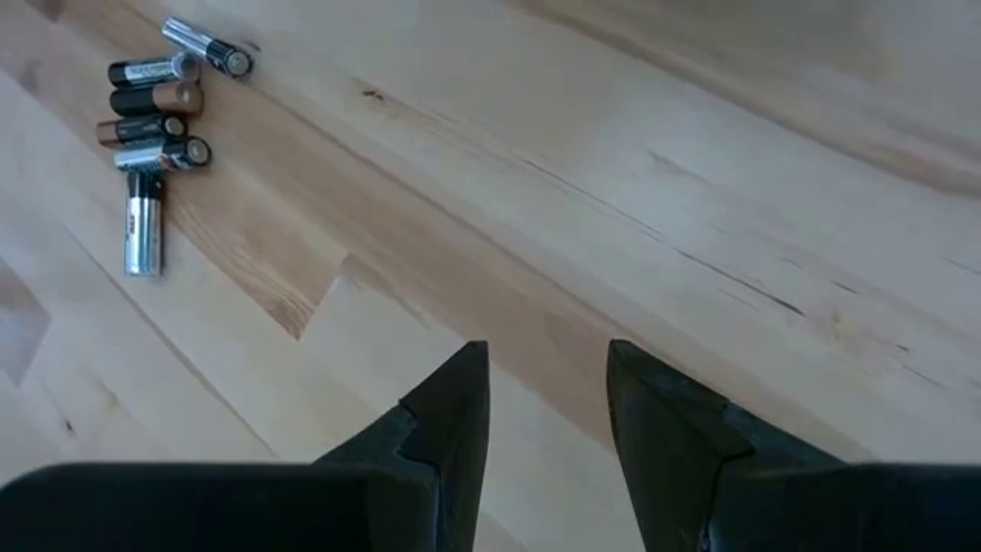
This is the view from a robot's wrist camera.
Suppose a hand presses on the camera-view right side of the black-and-copper battery at pixel x=175, y=98 and shoves it sideways; will the black-and-copper battery at pixel x=175, y=98 go toward the gripper or away from the gripper? away from the gripper
If a plan requires the AA battery at pixel x=144, y=183 to be right of the gripper in the camera view, is that requirement met? no
Which way, right or left, is the wrong direction to pan the camera to centre the AA battery at pixel x=144, y=183? right
